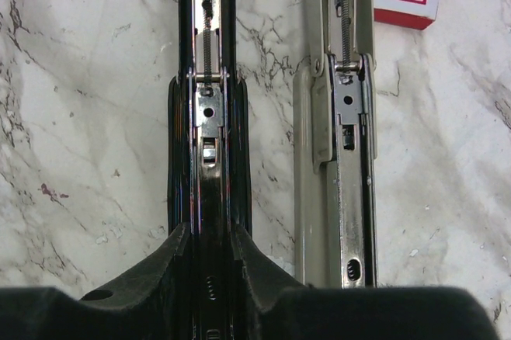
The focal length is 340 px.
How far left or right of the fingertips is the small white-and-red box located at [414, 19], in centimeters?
right: 9.6
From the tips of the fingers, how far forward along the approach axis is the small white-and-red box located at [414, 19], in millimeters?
84
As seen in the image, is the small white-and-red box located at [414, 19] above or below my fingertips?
above
